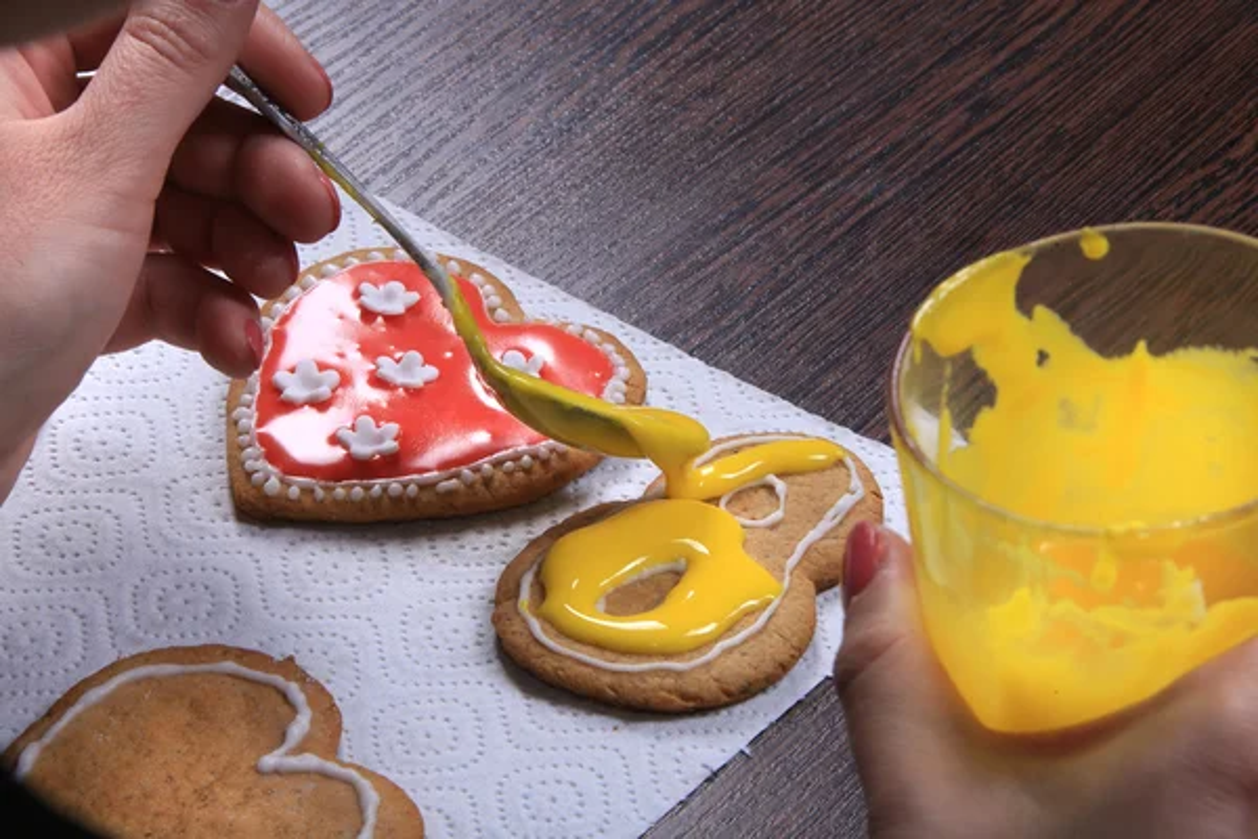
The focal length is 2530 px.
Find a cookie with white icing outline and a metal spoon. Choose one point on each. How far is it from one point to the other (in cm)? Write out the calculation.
Cookie with white icing outline: pixel (403, 397), depth ~ 44.4 cm
Metal spoon: pixel (495, 374), depth ~ 42.6 cm
Difference across the image ~ 1.8 cm
Depth difference = 44.4 - 42.6 = 1.8 cm
Distance = sqrt(difference across the image**2 + depth difference**2) = sqrt(1.8**2 + 1.8**2) = 2.5 cm
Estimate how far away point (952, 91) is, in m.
0.491
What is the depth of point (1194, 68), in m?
0.487
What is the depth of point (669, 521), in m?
0.416
